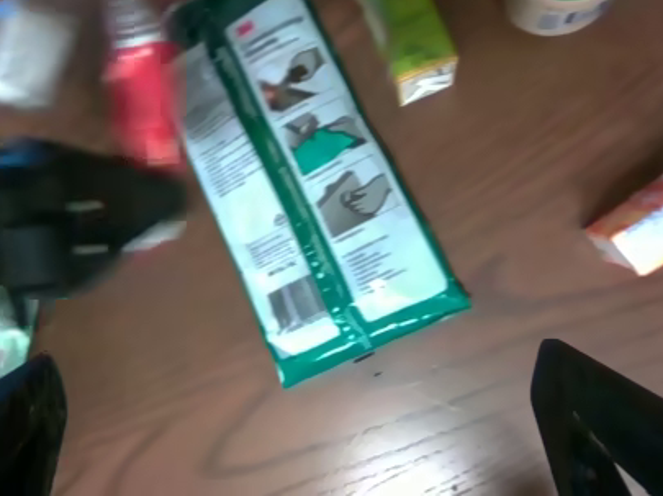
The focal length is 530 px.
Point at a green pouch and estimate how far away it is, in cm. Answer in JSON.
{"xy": [351, 284], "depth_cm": 36.0}
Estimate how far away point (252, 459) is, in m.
0.39
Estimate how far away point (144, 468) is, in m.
0.41
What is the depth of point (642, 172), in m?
0.33
